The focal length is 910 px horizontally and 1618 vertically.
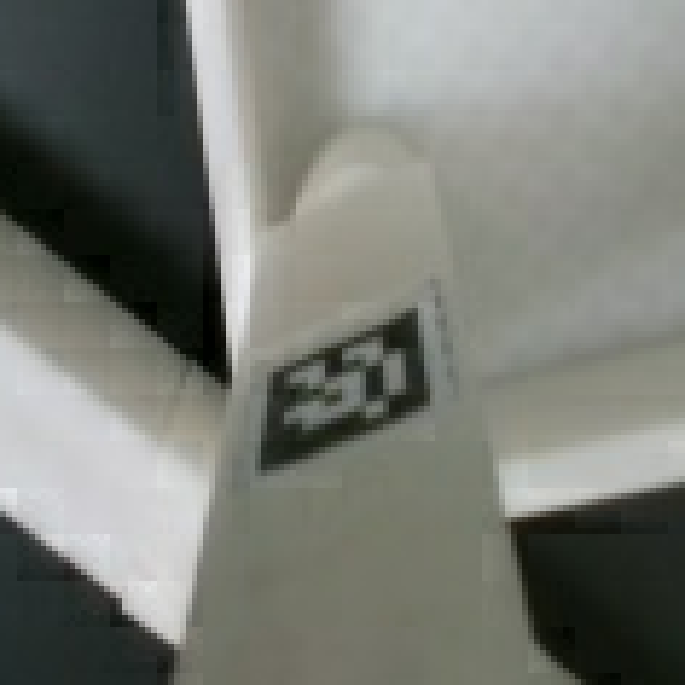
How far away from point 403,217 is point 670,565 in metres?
0.088

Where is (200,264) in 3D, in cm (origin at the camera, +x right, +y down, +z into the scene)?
(-3.0, -0.9, 19.6)

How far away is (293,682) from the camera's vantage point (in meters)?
0.079

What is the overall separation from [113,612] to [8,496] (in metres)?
0.038

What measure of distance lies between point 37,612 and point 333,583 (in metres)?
0.144

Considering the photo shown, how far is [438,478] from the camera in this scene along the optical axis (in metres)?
0.095

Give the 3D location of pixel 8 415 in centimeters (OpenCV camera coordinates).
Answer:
(-6.4, 0.8, 17.6)

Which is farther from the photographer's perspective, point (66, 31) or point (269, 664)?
point (66, 31)

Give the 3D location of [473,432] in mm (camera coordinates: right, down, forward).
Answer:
(14, 6, 99)

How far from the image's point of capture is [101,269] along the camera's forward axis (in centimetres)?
19.7

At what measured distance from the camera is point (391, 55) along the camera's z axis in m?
0.186

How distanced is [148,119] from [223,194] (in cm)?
2.7

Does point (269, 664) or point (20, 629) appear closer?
point (269, 664)

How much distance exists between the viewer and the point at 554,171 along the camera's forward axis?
0.620ft

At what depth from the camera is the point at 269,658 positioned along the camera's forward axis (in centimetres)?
8.2

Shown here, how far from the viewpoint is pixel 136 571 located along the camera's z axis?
182mm

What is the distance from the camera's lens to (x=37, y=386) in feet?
0.574

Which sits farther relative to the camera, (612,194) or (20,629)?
(20,629)

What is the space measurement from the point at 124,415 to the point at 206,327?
25mm

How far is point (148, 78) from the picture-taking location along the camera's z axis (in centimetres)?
19.0

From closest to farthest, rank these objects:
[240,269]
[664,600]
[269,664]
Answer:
[269,664] → [240,269] → [664,600]

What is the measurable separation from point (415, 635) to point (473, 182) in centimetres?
11.8

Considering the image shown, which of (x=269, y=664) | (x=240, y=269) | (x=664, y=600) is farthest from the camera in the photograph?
(x=664, y=600)
